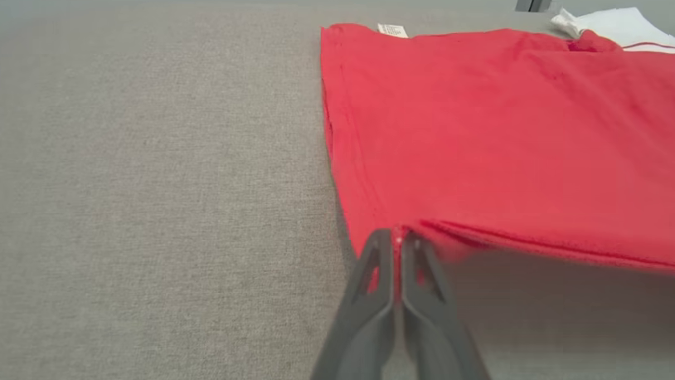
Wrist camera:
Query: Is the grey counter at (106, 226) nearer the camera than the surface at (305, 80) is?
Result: Yep.
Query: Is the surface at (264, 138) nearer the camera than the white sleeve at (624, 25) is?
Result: Yep.
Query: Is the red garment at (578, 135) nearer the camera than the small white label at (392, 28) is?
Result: Yep.
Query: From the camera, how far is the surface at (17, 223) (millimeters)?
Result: 252 millimeters.
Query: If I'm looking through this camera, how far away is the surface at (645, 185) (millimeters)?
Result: I'd say 231 millimeters.
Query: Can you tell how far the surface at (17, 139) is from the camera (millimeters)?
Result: The surface at (17, 139) sits about 302 millimeters away.
